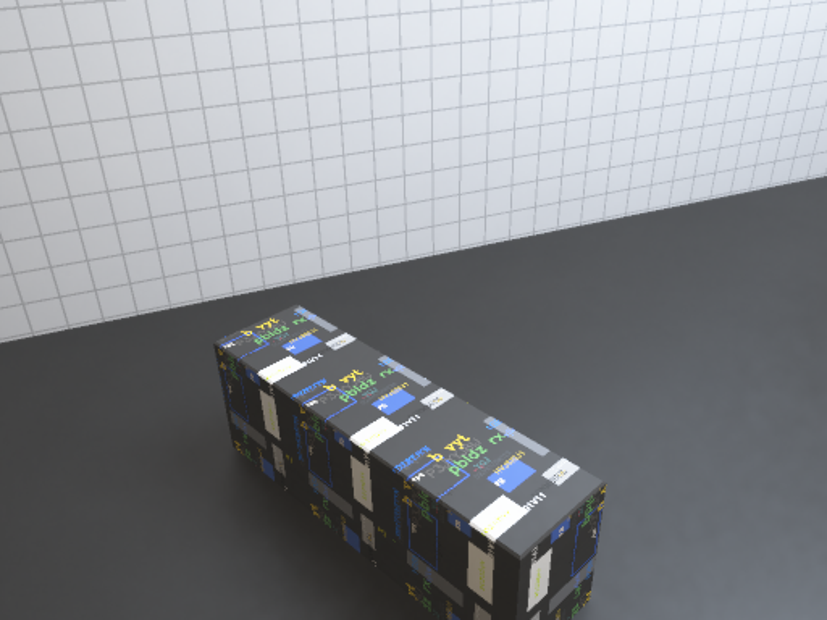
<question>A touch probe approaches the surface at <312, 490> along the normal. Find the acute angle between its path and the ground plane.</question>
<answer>0 degrees</answer>
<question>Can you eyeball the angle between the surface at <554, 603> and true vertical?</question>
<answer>0 degrees</answer>
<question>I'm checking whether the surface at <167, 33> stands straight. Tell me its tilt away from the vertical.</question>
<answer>0 degrees</answer>
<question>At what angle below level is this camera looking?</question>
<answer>31 degrees</answer>
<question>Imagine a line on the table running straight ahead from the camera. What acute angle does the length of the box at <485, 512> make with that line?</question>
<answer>44 degrees</answer>
